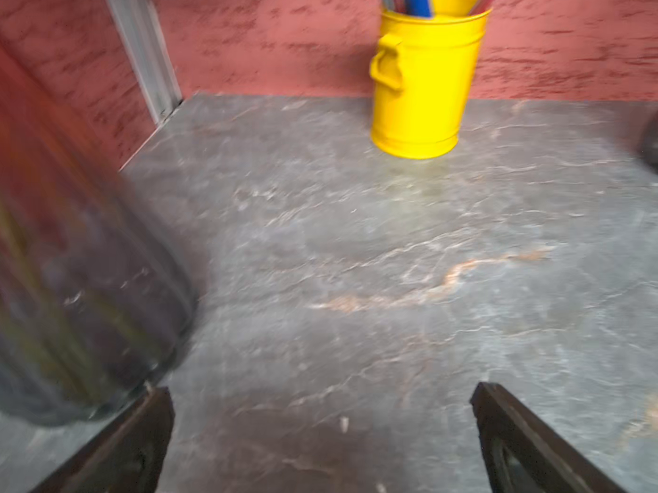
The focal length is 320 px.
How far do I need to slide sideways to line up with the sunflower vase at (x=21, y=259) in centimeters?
10.8 cm left

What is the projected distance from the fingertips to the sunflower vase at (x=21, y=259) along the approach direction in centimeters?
3.3 cm

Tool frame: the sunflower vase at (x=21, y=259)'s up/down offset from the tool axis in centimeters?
2.5 cm up

